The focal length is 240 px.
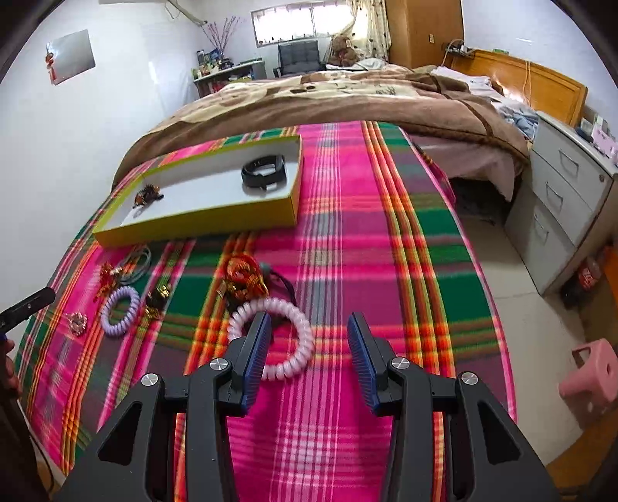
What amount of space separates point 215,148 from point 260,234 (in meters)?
0.290

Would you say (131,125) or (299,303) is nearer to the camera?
(299,303)

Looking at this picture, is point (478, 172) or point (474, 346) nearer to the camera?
point (474, 346)

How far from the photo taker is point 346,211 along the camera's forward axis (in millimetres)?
213

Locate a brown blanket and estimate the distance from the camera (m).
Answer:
(348, 97), 0.745 m

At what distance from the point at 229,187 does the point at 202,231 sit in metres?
0.085

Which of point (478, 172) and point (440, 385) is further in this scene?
point (478, 172)

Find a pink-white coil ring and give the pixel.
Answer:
(288, 348)

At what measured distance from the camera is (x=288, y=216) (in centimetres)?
19.9

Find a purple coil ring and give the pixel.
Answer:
[121, 311]

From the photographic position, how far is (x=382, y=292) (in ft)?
0.510

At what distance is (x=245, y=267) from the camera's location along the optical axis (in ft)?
0.505

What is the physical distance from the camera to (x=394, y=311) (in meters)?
0.145

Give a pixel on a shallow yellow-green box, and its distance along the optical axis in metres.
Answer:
[216, 222], 0.204 metres

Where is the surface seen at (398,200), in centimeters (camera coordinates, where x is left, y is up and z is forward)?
(-8.9, 5.8, 21.6)

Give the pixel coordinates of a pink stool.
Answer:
[591, 375]

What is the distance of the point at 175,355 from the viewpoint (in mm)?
142

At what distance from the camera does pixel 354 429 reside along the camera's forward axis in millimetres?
102

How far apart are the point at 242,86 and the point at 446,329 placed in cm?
179.3

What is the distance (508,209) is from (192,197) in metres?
1.218

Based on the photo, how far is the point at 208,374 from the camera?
0.233 ft

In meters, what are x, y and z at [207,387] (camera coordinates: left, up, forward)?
(0.033, -0.042, 0.064)

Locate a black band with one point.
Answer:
(264, 172)
